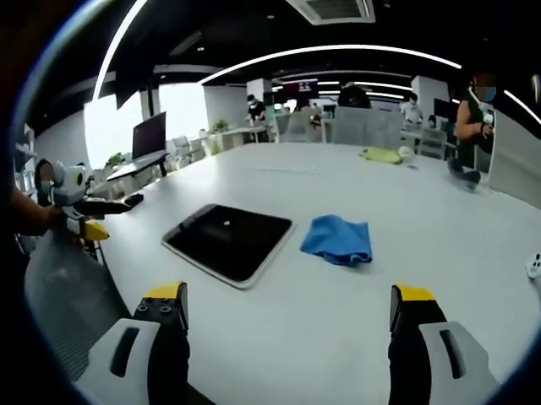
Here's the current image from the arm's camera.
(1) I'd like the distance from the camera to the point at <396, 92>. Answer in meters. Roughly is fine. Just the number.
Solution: 4.06
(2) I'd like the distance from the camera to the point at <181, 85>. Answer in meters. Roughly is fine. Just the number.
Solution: 4.05
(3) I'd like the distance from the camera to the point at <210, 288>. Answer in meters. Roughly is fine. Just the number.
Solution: 0.20
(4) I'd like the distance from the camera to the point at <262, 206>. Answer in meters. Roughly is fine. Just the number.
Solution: 0.40
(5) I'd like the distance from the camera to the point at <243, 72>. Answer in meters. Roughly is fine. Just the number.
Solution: 4.78
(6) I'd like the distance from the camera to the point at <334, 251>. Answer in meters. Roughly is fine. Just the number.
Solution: 0.23
